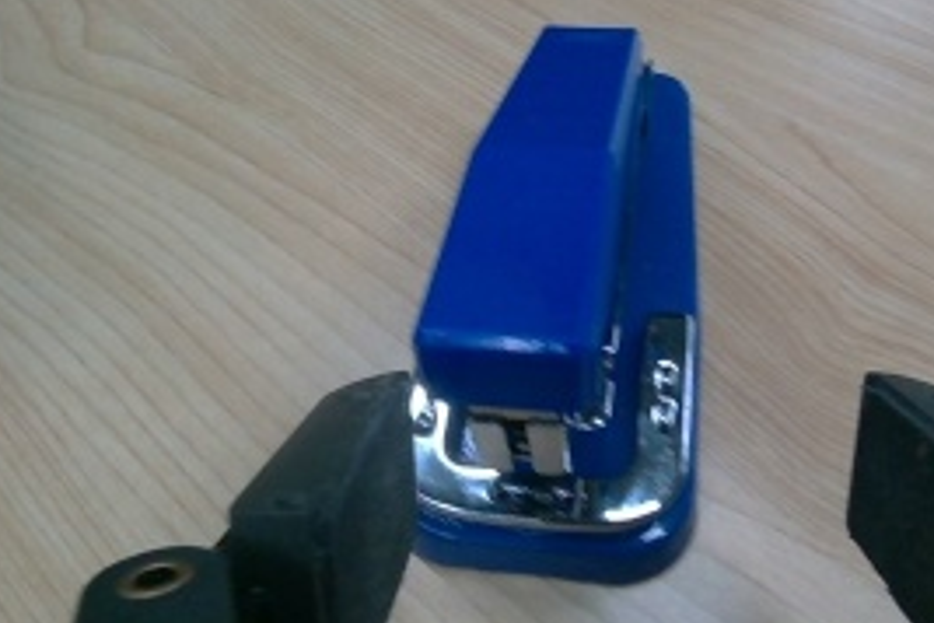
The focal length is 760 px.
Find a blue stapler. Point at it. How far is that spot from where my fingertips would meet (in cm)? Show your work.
Where the fingertips would meet: pixel (635, 432), depth ≈ 11.2 cm
Blue stapler: pixel (557, 327), depth ≈ 9.7 cm
Forward = object depth - fingertip depth = 9.7 - 11.2 = -1.5 cm
Right of the fingertips ≈ -1.1 cm
Down from the fingertips ≈ -1.4 cm
Total distance = sqrt(forward^2 + right^2 + down^2) = sqrt((-1.5)^2 + (-1.1)^2 + (-1.4)^2) = 2.3 cm
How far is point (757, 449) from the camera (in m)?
0.15
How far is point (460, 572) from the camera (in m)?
0.14
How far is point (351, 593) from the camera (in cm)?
7.3
